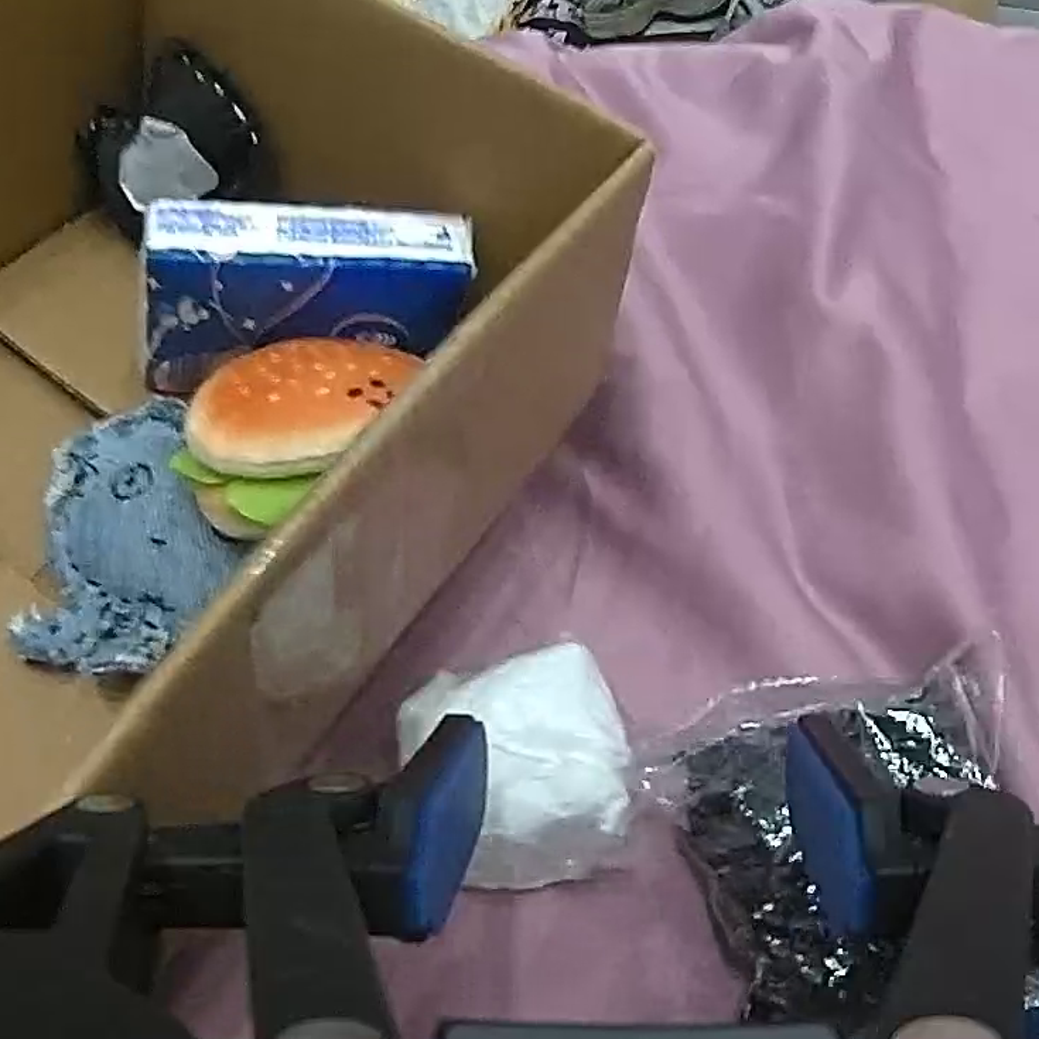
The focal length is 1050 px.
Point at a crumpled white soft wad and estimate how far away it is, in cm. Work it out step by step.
Location: (546, 776)
Edges: (495, 665), (550, 884)
Span in the image = √((550 − 495)² + (884 − 665)²) = 226 px
Physical span ≈ 4.2 cm
Depth = focal length × physical span ÷ span in the image = 1050 × 4.2 ÷ 226 = 19.5 cm
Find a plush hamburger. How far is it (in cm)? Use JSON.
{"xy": [291, 430], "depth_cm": 18.7}
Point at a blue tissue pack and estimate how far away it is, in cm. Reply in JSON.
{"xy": [306, 289], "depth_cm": 20.7}
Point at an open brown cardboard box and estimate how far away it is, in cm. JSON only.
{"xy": [496, 380], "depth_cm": 18.0}
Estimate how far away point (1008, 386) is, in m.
0.262
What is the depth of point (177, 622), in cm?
19.4
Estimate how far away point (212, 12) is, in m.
0.216
